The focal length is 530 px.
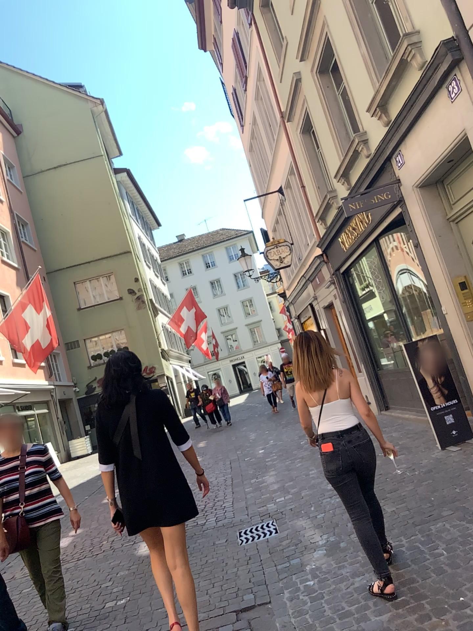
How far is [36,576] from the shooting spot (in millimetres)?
3736

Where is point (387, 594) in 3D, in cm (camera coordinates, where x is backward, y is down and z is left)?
(-288, 153, -82)

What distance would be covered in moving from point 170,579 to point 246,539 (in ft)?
5.37

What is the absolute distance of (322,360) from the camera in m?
3.20

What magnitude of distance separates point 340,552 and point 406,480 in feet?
4.60

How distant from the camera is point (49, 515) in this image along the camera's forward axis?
3699mm

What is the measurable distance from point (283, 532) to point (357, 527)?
1.56 m

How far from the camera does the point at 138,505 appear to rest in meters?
2.87

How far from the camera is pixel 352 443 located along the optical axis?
10.1 ft

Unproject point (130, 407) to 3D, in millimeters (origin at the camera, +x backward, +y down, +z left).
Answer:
(-2943, 518, 596)

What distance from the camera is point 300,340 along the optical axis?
323 cm

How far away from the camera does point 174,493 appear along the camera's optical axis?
286 centimetres

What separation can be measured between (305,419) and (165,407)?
873 mm

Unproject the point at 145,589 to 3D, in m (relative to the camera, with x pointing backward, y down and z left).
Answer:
(-4.16, 2.17, 0.73)

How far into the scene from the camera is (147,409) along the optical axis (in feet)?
9.79

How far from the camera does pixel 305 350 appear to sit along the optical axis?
322 cm

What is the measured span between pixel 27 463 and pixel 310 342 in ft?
7.17
